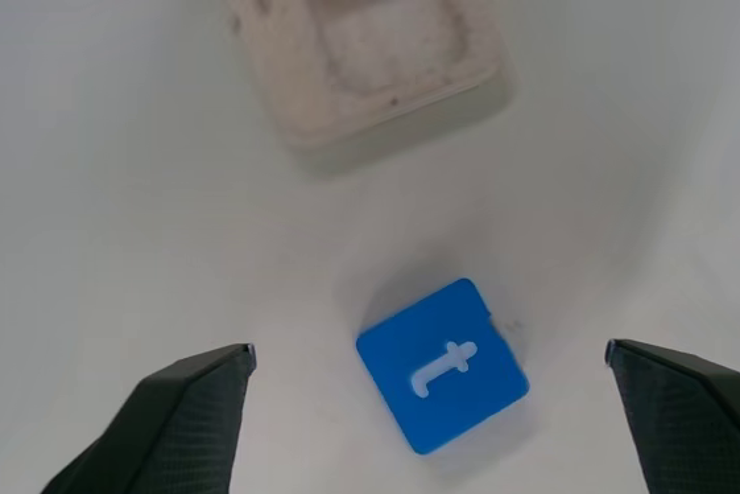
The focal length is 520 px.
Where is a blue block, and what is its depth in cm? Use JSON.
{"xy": [439, 363], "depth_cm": 12.7}
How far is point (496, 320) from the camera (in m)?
0.139
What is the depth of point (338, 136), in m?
0.137
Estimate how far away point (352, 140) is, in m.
0.139
